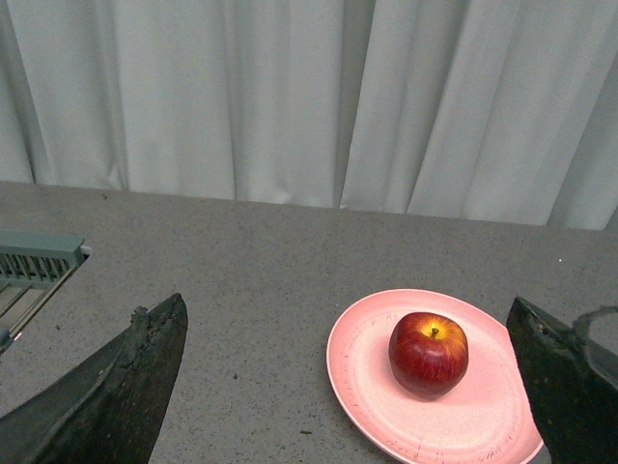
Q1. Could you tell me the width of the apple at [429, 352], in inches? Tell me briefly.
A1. Edge to edge, the apple at [429, 352] spans 2.9 in.

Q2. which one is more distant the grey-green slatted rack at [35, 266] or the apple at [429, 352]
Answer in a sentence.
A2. Of the grey-green slatted rack at [35, 266] and the apple at [429, 352], the more distant from the viewpoint is the grey-green slatted rack.

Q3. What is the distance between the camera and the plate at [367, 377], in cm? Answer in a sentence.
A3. The plate at [367, 377] lies at roughly 40.7 cm from the camera.

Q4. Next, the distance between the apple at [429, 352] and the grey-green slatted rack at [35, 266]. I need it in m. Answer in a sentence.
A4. Measured in 3D, the distance from the apple at [429, 352] to the grey-green slatted rack at [35, 266] is 0.599 m.

